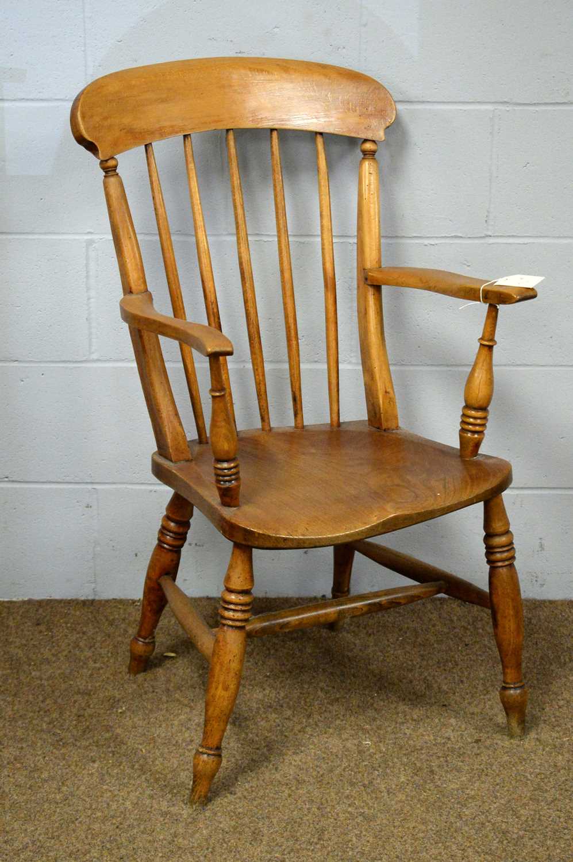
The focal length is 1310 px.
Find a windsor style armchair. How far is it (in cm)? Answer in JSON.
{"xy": [299, 455], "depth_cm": 198.9}
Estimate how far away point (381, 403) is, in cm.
210.9
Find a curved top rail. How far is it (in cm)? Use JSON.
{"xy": [226, 101], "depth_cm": 204.8}
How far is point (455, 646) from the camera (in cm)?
226.3
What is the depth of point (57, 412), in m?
2.354
